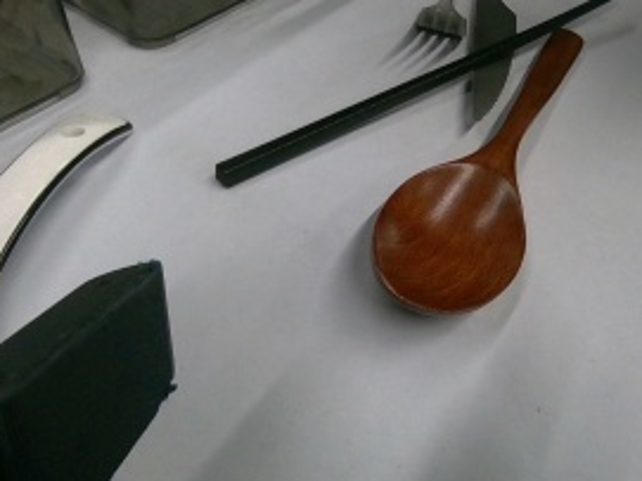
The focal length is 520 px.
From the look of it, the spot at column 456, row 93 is twenty centimetres from the camera.
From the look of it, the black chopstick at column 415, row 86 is twenty centimetres from the camera.
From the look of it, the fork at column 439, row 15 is twenty-four centimetres from the camera.
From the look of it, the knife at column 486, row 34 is twenty-three centimetres from the camera.
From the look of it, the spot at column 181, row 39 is twenty-one centimetres from the camera.
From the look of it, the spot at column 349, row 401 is thirteen centimetres from the camera.
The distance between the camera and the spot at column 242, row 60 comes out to twenty-one centimetres.
